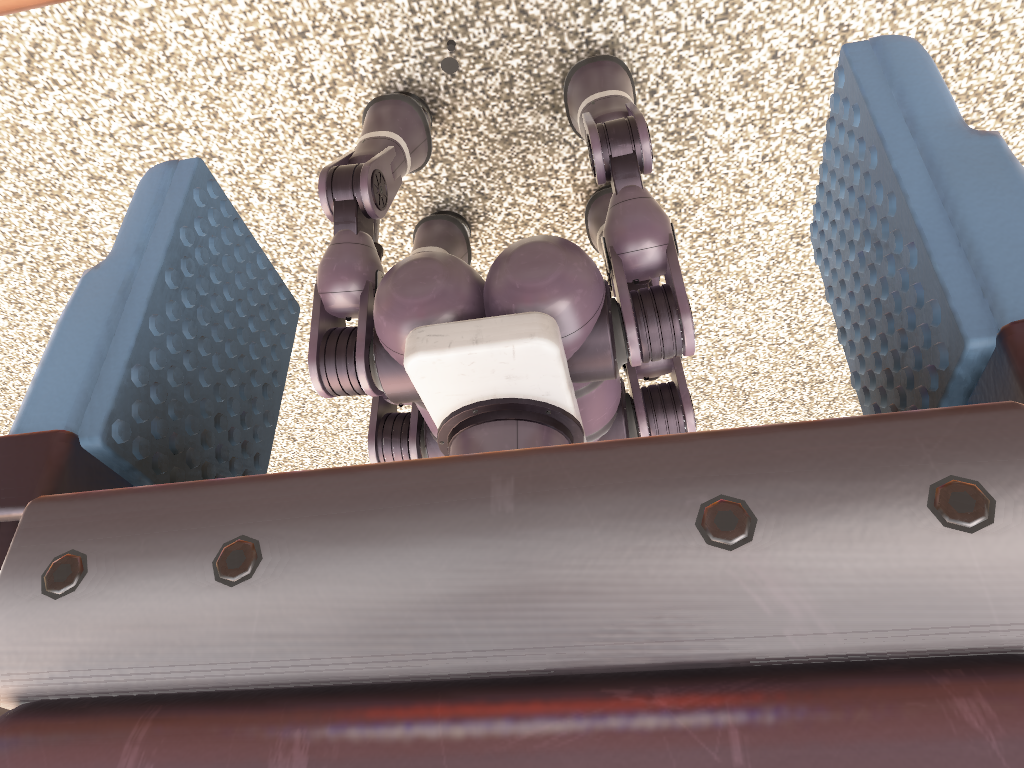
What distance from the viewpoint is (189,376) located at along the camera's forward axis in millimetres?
111

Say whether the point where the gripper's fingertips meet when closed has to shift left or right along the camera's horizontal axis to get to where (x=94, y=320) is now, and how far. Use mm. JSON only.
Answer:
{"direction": "left", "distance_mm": 57}

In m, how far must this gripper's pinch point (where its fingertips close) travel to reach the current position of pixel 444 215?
1.36

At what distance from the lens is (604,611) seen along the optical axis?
60 mm

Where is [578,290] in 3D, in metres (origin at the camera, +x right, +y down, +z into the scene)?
(0.078, -0.110, 0.903)

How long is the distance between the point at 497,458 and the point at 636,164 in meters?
0.98

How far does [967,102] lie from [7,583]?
1549mm

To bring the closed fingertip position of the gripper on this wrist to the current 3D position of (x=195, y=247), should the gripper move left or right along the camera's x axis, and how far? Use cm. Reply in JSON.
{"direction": "left", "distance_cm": 5.0}

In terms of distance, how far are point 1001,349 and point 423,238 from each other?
1389 mm

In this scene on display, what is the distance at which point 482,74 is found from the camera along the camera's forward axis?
125.2cm

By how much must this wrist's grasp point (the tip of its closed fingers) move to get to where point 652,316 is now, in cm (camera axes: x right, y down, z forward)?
(17.1, -5.2, 81.6)

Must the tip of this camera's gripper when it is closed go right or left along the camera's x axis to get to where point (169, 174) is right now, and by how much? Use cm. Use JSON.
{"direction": "left", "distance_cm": 5.4}

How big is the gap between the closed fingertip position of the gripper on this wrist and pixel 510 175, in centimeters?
134.4

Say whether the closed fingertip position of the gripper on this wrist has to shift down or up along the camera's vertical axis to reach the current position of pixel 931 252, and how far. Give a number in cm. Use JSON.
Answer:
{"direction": "down", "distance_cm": 1.7}

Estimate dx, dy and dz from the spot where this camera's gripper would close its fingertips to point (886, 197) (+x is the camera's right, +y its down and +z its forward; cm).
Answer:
(4.3, 0.9, -3.6)

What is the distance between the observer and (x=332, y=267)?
1.02 metres

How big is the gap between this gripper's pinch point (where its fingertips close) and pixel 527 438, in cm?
82.4

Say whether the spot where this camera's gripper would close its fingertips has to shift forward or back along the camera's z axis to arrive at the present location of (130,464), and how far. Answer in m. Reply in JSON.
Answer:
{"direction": "back", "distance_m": 0.031}

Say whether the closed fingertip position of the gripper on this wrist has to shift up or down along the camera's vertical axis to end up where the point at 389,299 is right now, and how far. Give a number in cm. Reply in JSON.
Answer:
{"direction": "up", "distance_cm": 7.3}

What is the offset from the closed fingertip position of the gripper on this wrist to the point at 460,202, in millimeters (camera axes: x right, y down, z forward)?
(-101, -318, 1351)
